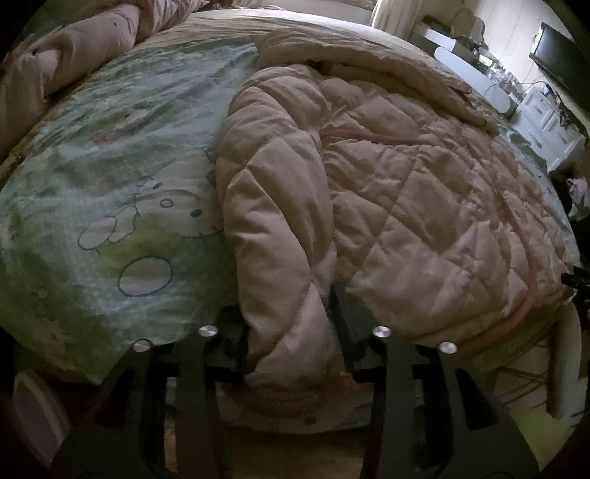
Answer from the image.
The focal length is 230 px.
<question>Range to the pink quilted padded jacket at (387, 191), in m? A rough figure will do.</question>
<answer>0.15 metres</answer>
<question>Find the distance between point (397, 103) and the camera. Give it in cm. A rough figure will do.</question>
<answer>22 centimetres</answer>
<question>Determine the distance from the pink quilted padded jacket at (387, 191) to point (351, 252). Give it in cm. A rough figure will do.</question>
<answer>6 centimetres</answer>
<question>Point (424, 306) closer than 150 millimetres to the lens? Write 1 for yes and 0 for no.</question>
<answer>1</answer>
